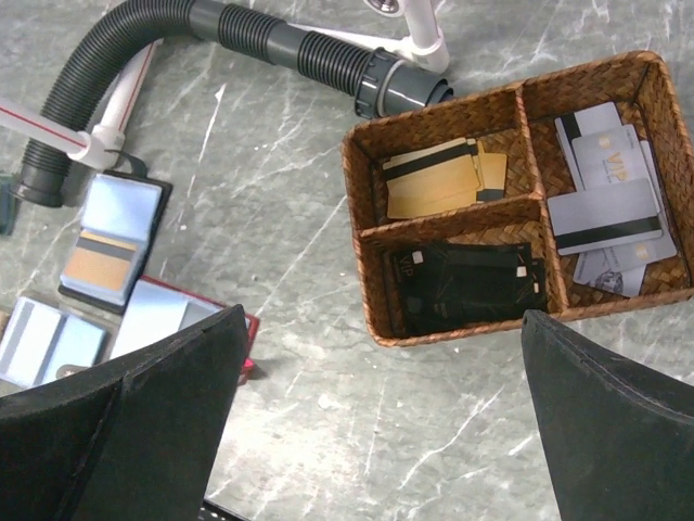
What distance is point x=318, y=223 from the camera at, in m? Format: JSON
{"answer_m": 0.494}

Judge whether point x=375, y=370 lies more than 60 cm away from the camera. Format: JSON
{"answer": false}

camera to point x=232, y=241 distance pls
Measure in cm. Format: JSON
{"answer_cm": 52.7}

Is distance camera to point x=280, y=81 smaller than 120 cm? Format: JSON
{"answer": true}

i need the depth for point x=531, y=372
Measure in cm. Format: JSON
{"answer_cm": 13.1}

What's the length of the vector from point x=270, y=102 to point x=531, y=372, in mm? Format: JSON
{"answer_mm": 482}

